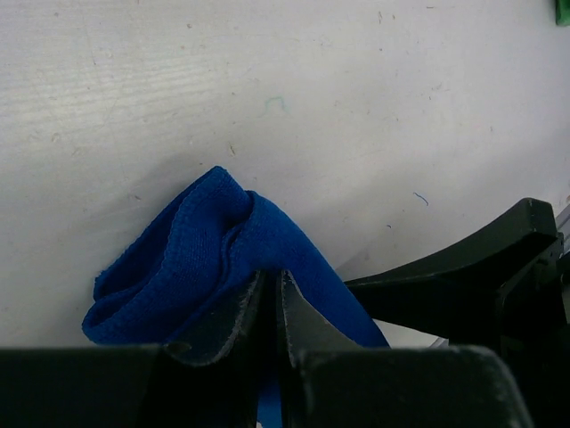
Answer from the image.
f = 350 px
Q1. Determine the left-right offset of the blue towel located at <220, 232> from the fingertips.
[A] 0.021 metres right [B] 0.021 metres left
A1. B

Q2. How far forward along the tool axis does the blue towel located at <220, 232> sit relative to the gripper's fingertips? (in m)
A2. 0.010 metres.

